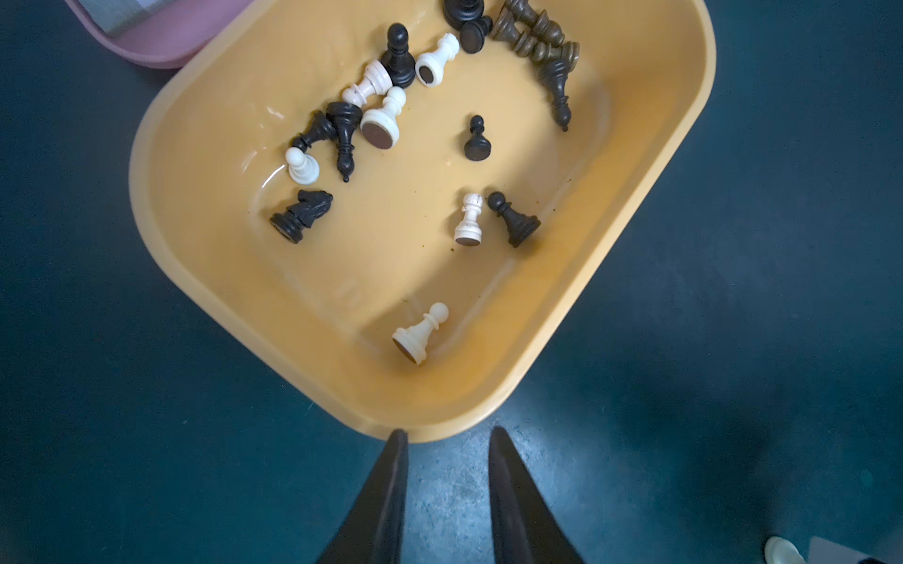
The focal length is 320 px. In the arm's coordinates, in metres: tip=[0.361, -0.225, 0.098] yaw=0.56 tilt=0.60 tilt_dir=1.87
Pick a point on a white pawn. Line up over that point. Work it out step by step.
White pawn: at (412, 337)
Where the gripper would land: (437, 427)
Error right in the picture ≈ -0.008 m
Error up in the picture ≈ 0.027 m
Picture right, in the arm's axes = (cos(yaw), sin(yaw)) = (cos(0.56), sin(0.56)) = (0.847, 0.531)
Picture up, in the arm's axes = (-sin(yaw), cos(yaw)) = (-0.531, 0.847)
Move = error right * picture right + error up * picture up = -0.008 * (0.847, 0.531) + 0.027 * (-0.531, 0.847) = (-0.021, 0.019) m
Goal = tip + move = (0.361, -0.225) + (-0.021, 0.019) = (0.340, -0.206) m
Distance to move = sqrt((-0.021)^2 + 0.019^2) = 0.028 m
Already lined up (within 0.02 m)? 0.028 >= 0.02, so no
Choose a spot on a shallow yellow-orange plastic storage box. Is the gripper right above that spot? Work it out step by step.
Shallow yellow-orange plastic storage box: at (315, 300)
Where the gripper would land: (437, 427)
Error right in the picture ≈ -0.058 m
Error up in the picture ≈ 0.046 m
Picture right, in the arm's axes = (cos(yaw), sin(yaw)) = (cos(0.56), sin(0.56)) = (0.847, 0.531)
Picture up, in the arm's axes = (-sin(yaw), cos(yaw)) = (-0.531, 0.847)
Move = error right * picture right + error up * picture up = -0.058 * (0.847, 0.531) + 0.046 * (-0.531, 0.847) = (-0.074, 0.008) m
Goal = tip + move = (0.361, -0.225) + (-0.074, 0.008) = (0.287, -0.217) m
Distance to move = sqrt((-0.074)^2 + 0.008^2) = 0.074 m
Lined up (within 0.02 m)? 0.074 >= 0.02, so no
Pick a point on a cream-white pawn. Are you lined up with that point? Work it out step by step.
Cream-white pawn: at (302, 163)
Where the gripper would land: (437, 427)
Error right in the picture ≈ -0.063 m
Error up in the picture ≈ 0.110 m
Picture right, in the arm's axes = (cos(yaw), sin(yaw)) = (cos(0.56), sin(0.56)) = (0.847, 0.531)
Picture up, in the arm's axes = (-sin(yaw), cos(yaw)) = (-0.531, 0.847)
Move = error right * picture right + error up * picture up = -0.063 * (0.847, 0.531) + 0.110 * (-0.531, 0.847) = (-0.112, 0.060) m
Goal = tip + move = (0.361, -0.225) + (-0.112, 0.060) = (0.249, -0.165) m
Distance to move = sqrt((-0.112)^2 + 0.060^2) = 0.127 m
Lined up (within 0.02 m)? 0.127 >= 0.02, so no
